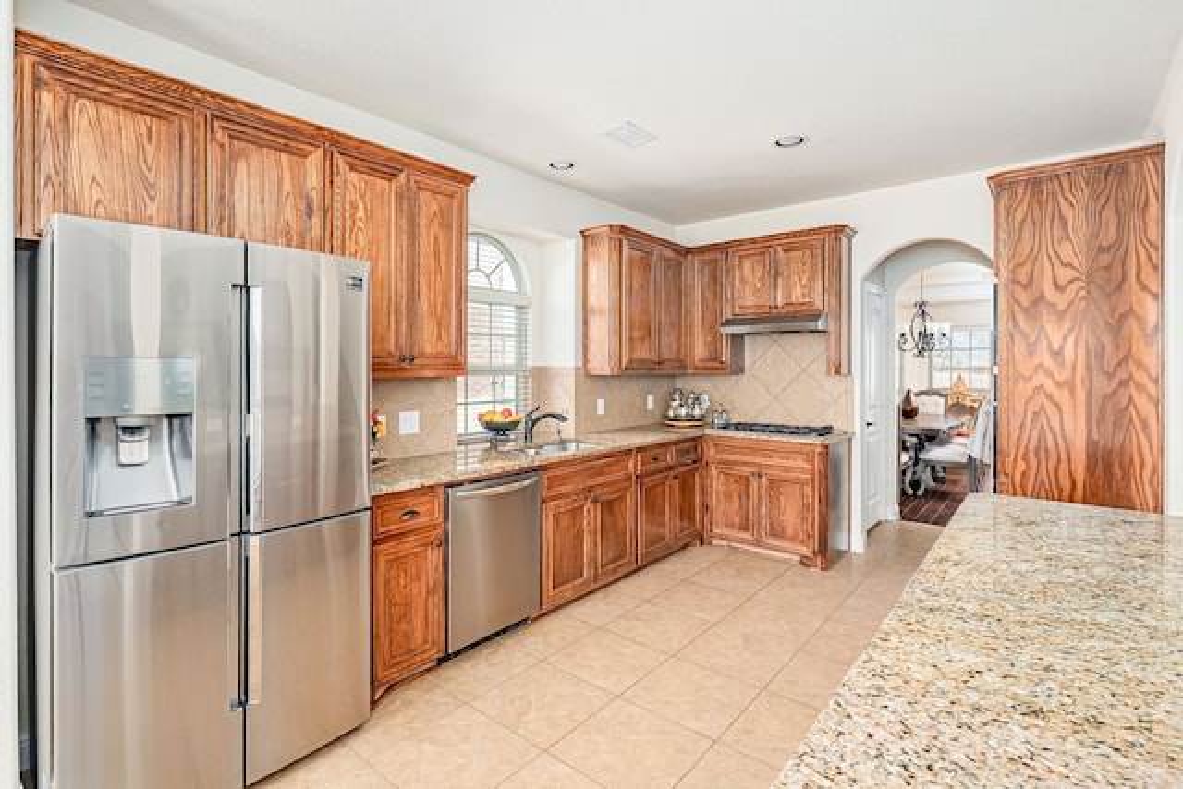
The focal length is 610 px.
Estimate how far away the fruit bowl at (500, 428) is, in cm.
366.0
